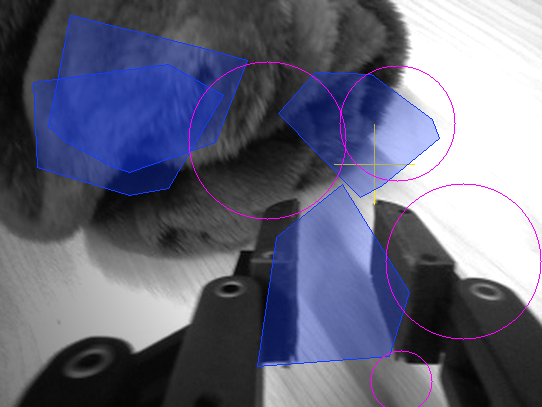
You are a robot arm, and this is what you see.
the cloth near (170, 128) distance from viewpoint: 92 millimeters
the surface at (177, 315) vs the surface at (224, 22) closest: the surface at (224, 22)
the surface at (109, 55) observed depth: 88 millimeters
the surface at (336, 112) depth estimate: 123 millimeters
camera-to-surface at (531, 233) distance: 115 millimeters
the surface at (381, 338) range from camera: 109 millimeters
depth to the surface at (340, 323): 114 millimeters
